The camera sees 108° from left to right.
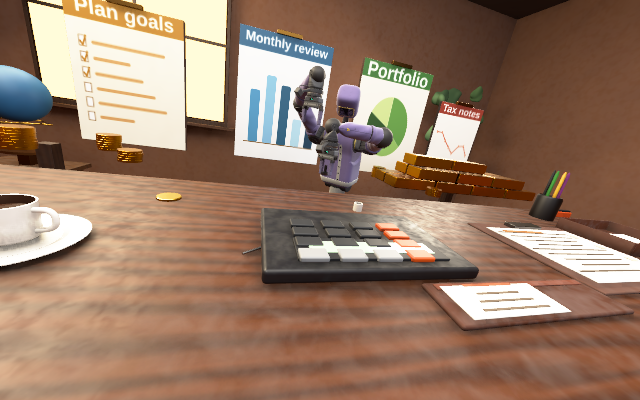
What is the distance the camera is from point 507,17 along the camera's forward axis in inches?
131.93

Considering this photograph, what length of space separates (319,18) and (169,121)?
227.0cm

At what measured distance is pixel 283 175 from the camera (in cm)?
334.6

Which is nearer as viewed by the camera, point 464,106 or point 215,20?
point 464,106

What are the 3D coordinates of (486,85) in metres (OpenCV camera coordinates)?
(2.580, -1.774, 3.627)

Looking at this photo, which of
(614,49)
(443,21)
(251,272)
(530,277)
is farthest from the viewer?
(443,21)

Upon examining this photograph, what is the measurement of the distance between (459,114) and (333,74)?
1.671 m

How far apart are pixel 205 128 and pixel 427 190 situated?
269.1 cm

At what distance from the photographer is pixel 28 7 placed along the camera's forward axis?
2.205 meters

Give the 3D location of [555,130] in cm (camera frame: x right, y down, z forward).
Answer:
(288.3, -85.1, 286.6)

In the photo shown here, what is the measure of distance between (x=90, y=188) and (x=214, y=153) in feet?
8.048

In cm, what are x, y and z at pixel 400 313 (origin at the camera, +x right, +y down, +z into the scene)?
(14.7, 20.7, 42.8)

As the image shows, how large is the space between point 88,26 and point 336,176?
5.631 feet

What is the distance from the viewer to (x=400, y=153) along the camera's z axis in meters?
2.143

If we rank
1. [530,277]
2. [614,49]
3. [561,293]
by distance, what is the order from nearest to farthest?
[561,293]
[530,277]
[614,49]

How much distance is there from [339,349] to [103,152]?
3612 millimetres

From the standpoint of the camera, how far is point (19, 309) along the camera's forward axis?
320mm

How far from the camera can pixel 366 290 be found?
47.5 centimetres

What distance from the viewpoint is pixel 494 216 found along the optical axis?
1.201 metres

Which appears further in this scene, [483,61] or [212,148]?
[483,61]

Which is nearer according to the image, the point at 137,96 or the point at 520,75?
the point at 137,96

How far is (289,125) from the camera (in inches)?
74.13

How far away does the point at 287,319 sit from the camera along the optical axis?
0.375m
